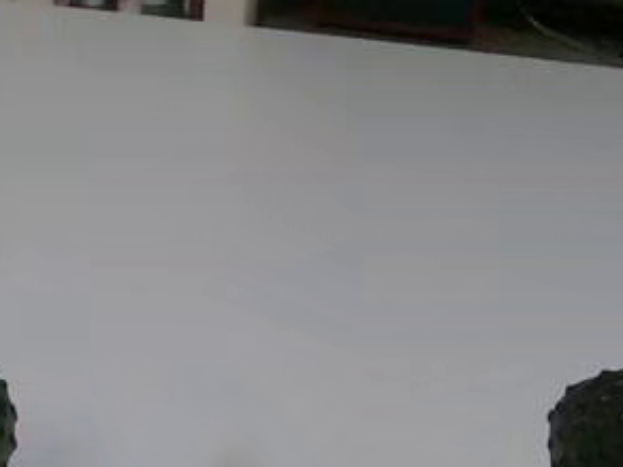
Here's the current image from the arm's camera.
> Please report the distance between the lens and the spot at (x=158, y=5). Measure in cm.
127.6 cm
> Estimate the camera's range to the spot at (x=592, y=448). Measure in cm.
9.7 cm
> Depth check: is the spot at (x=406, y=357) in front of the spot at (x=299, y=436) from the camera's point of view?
no
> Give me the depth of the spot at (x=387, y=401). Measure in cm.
28.0 cm
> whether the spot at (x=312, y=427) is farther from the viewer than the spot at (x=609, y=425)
yes
